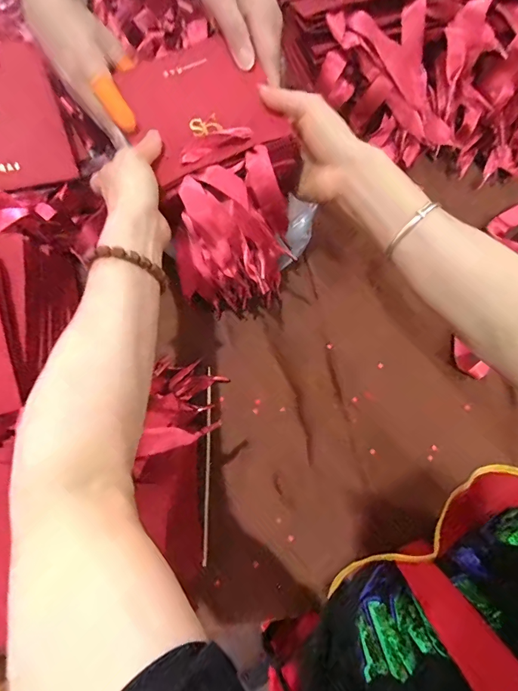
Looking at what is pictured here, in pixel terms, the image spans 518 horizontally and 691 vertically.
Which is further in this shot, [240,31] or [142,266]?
[240,31]

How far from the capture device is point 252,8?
0.319 meters

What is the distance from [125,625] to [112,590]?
1.6cm

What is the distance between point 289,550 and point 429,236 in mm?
315

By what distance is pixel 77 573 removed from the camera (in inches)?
6.70

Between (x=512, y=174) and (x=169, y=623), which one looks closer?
(x=169, y=623)

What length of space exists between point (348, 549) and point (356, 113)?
1.488 feet

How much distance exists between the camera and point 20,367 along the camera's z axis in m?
0.315

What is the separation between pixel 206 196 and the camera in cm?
30.6

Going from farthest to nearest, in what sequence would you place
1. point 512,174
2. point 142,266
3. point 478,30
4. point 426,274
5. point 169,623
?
point 512,174 → point 478,30 → point 426,274 → point 142,266 → point 169,623

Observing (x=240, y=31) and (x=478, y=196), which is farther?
(x=478, y=196)

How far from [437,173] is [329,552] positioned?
1.445 ft

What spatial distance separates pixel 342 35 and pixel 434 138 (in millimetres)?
145

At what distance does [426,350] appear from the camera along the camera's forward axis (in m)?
0.394

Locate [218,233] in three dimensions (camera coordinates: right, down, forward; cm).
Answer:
(-3.6, -9.9, 31.6)

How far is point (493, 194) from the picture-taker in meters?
0.430

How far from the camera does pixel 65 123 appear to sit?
1.207 feet

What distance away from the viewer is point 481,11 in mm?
316

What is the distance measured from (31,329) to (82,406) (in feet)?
0.588

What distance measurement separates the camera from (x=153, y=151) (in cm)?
32.1

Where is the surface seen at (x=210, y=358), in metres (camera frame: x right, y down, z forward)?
(-0.053, 0.014, 0.390)

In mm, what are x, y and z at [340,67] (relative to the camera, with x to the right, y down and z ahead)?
(79, -271, 349)

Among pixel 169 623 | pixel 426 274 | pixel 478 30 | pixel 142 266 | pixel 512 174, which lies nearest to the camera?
pixel 169 623
